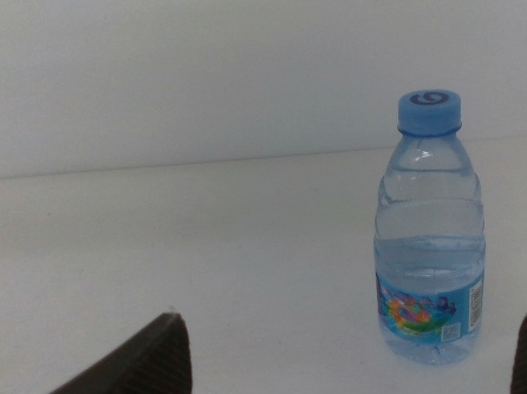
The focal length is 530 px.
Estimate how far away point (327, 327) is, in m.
0.37
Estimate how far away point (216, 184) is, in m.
0.59
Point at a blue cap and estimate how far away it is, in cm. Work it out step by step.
Pixel: (427, 106)
Edges: (398, 113), (460, 113)
Apparent size = 460 − 398 = 62 px
True size ≈ 2.9 cm
Distance from the camera = focal length × true size ÷ apparent size = 530 × 2.9 ÷ 62 = 24.8 cm
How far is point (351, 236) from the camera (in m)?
0.47
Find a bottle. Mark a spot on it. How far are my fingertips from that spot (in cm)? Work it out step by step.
Where the fingertips would meet: pixel (353, 352), depth ≈ 11.9 cm
Bottle: pixel (430, 242), depth ≈ 28.6 cm
Ahead = object depth − fingertip depth = 28.6 − 11.9 = 16.7 cm
Right of the fingertips ≈ 5.1 cm
Down from the fingertips ≈ -1.4 cm
Distance = √(ahead² + right² + down²) = √(16.7² + 5.1² + (-1.4)²) = 17.5 cm
